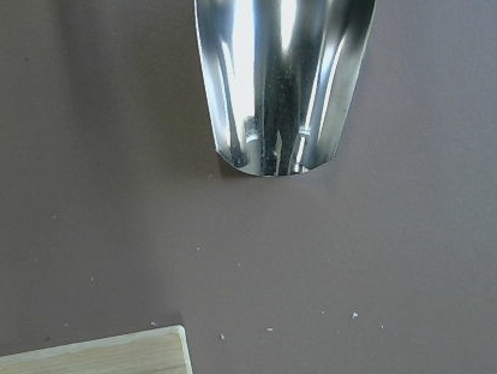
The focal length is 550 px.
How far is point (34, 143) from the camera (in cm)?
33.9
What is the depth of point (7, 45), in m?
0.339
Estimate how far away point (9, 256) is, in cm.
34.1
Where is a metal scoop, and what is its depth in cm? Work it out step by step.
Location: (285, 46)
Endpoints: (198, 44), (366, 44)
Span in the image = 366 − 198 = 168 px
Actual span ≈ 9.2 cm
Distance from the camera = focal length × actual span / span in the image = 550 × 9.2 / 168 = 30.1 cm
